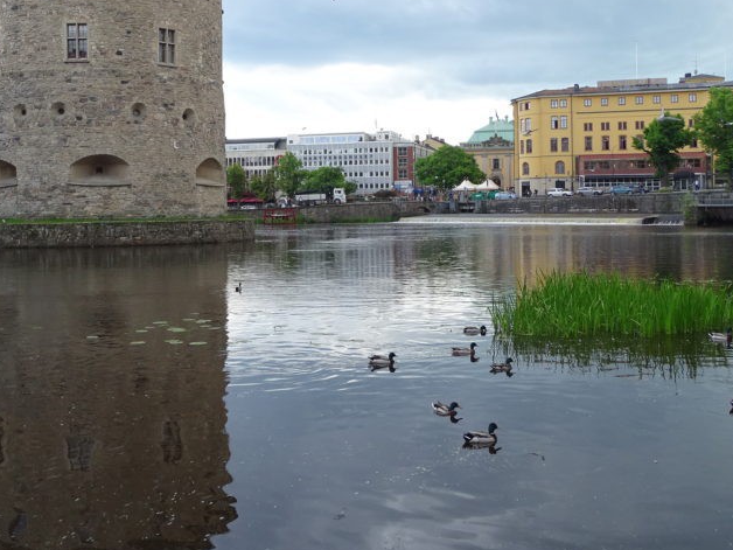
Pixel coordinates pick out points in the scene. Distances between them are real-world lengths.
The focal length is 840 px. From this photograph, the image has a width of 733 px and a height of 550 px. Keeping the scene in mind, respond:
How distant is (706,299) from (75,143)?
102ft

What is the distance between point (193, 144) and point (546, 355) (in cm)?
3199

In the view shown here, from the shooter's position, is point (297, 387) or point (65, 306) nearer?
point (297, 387)

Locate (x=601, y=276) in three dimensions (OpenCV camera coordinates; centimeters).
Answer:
(452, -1, 1691)

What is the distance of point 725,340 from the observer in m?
13.3

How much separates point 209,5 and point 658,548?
135ft

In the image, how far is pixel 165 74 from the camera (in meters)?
39.9

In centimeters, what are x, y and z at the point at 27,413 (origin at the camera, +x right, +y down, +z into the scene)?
(-367, 150, 900)

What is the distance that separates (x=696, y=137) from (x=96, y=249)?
6430cm

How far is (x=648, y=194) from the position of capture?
74.8m

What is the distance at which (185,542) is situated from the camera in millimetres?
5980

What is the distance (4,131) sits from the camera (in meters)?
38.8

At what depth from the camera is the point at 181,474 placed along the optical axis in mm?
7326

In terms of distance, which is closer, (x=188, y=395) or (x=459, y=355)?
(x=188, y=395)

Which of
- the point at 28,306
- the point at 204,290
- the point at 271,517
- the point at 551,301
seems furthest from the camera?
the point at 204,290

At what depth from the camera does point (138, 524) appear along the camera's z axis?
20.4 feet

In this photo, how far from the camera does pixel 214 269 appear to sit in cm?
2683

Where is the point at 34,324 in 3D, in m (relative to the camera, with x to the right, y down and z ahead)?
(-6.11, 0.91, 15.16)

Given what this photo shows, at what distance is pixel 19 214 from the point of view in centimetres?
3878

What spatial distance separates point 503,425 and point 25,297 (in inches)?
546

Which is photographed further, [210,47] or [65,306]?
[210,47]

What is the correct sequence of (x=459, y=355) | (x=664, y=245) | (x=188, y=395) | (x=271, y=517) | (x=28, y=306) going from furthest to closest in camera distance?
(x=664, y=245)
(x=28, y=306)
(x=459, y=355)
(x=188, y=395)
(x=271, y=517)

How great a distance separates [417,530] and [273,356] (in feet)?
21.5
